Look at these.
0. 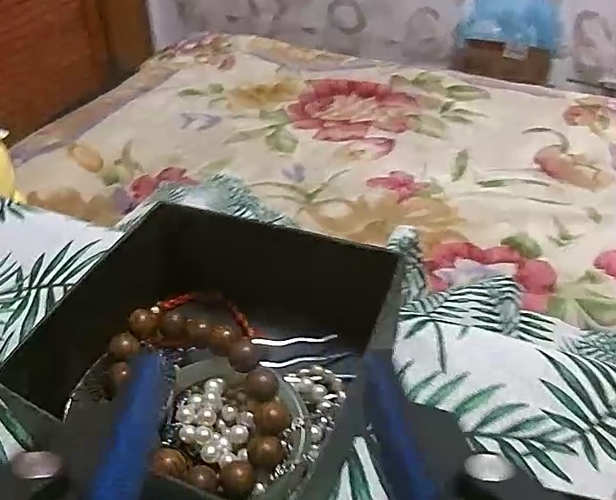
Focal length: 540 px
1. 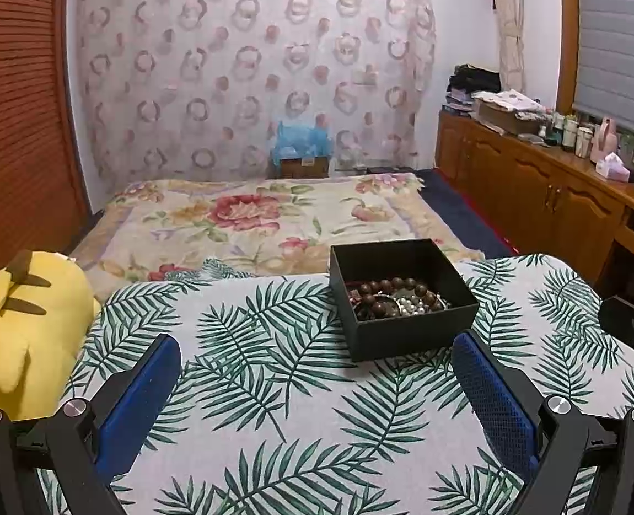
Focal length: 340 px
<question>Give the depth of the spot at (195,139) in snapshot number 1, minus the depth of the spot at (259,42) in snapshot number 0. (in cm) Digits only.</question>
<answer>59.6</answer>
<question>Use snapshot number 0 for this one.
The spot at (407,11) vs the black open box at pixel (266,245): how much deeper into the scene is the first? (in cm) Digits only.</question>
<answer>160.3</answer>
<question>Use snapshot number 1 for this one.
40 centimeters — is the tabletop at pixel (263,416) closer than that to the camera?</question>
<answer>Yes</answer>
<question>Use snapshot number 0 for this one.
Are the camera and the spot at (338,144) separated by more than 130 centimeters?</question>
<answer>No</answer>
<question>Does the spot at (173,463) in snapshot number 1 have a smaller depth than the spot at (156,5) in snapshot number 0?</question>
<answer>Yes</answer>
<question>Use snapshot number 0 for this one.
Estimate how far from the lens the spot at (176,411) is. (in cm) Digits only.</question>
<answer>20.8</answer>
